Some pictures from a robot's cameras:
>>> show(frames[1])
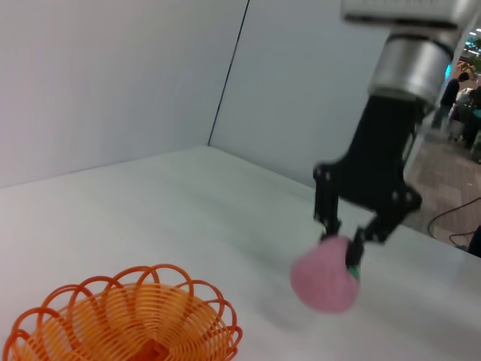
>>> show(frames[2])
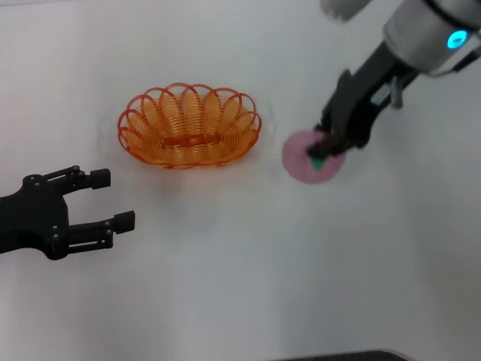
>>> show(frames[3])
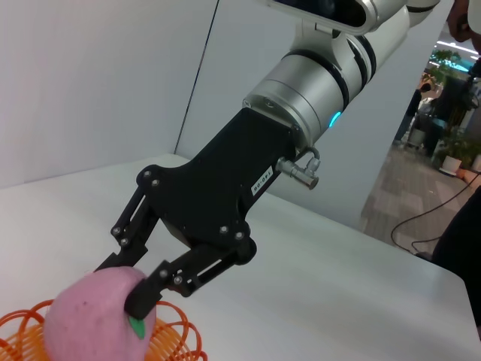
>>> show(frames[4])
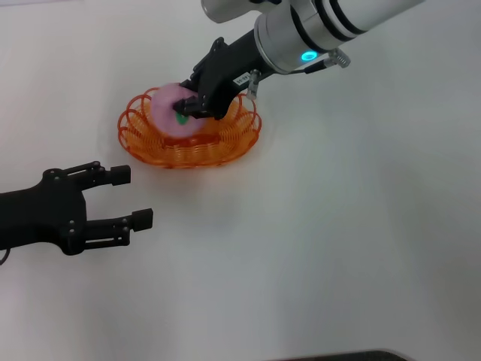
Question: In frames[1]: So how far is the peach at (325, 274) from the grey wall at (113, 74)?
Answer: Roughly 39.5 cm

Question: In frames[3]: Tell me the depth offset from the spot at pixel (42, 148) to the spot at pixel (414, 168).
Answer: Roughly 400.1 cm

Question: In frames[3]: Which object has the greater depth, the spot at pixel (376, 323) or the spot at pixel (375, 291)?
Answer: The spot at pixel (375, 291)

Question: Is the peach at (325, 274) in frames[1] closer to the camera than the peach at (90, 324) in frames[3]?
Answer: No

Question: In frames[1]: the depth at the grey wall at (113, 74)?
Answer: Roughly 60.6 cm

